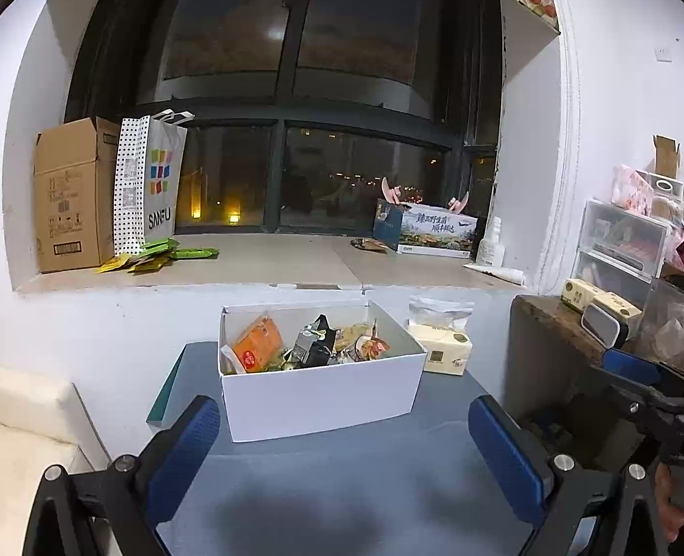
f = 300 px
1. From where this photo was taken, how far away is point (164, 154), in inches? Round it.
Around 31 in.
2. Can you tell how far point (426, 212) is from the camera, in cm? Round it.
Approximately 95 cm.
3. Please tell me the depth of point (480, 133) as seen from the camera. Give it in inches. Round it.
It's roughly 42 in from the lens.
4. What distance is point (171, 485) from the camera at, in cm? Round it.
I'd estimate 6 cm.
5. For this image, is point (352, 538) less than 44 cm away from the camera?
Yes.
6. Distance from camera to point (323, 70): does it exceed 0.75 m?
Yes.
